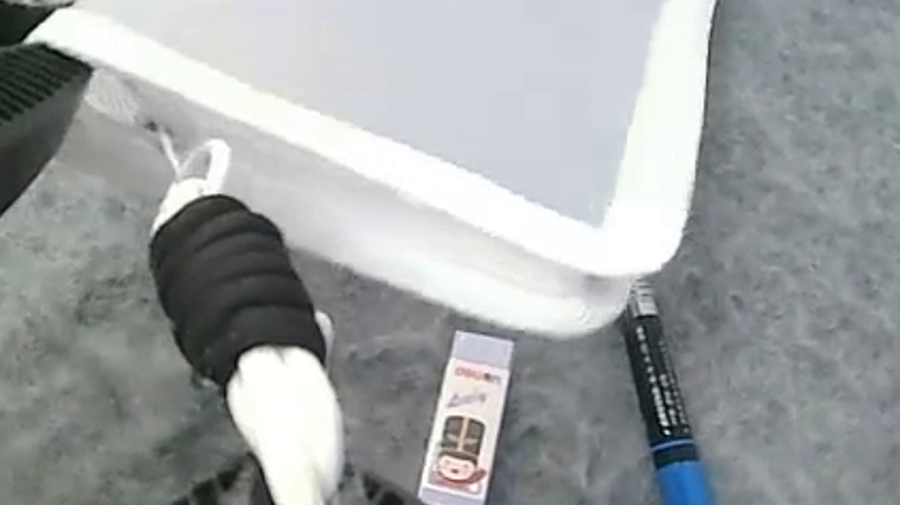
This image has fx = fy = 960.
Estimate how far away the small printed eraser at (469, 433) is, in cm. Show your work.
Actual size: about 1.7 cm
Opposite edges: (431, 425), (497, 440)
Size in pixels = sqrt((497 - 431)^2 + (440 - 425)^2) = 68 px
Distance = focal length * actual size / size in pixels = 960 * 1.7 / 68 = 24.0 cm
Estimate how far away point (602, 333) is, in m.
0.26
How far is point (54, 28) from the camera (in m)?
0.18
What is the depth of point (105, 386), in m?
0.25
